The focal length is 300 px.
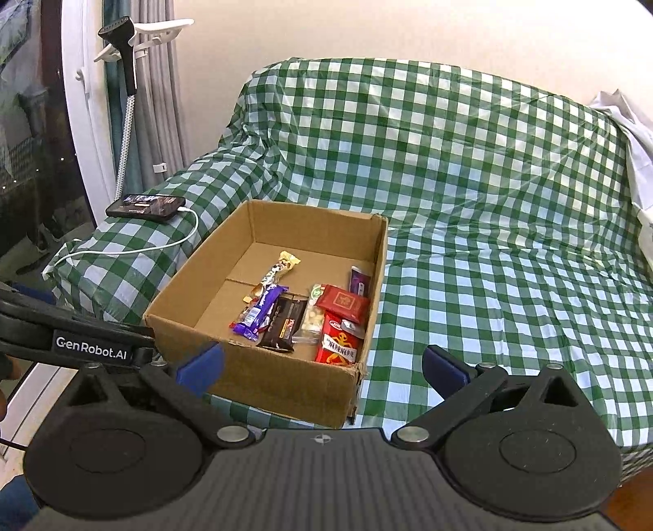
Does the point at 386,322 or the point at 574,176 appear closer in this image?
the point at 386,322

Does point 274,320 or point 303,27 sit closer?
point 274,320

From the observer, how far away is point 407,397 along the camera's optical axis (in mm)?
385

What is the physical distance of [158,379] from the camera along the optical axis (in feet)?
0.253

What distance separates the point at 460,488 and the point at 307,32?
1038 millimetres

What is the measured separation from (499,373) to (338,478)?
0.063 meters

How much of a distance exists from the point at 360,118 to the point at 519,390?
2.598 feet

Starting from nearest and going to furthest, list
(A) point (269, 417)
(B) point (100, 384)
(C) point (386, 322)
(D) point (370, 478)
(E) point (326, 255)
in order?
1. (D) point (370, 478)
2. (B) point (100, 384)
3. (A) point (269, 417)
4. (C) point (386, 322)
5. (E) point (326, 255)

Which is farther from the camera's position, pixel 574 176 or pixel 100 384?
pixel 574 176

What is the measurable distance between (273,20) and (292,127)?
16.52 inches

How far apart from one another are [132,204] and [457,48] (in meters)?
0.917

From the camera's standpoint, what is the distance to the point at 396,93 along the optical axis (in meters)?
0.681

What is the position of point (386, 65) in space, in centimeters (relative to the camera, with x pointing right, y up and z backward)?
(16.8, 54.8, -66.0)

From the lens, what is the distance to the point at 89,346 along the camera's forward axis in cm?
11.4

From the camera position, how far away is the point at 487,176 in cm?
69.5

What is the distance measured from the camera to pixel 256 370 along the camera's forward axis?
325 millimetres

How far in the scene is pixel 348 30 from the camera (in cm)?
69.3

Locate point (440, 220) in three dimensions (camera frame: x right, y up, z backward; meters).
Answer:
(0.300, 0.135, -0.735)

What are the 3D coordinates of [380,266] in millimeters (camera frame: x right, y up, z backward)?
(81, 10, -429)

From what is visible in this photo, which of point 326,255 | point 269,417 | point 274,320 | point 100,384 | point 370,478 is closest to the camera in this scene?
point 370,478

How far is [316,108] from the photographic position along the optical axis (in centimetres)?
74.2

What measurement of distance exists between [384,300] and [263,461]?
51.6 cm

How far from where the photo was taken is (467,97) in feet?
2.091
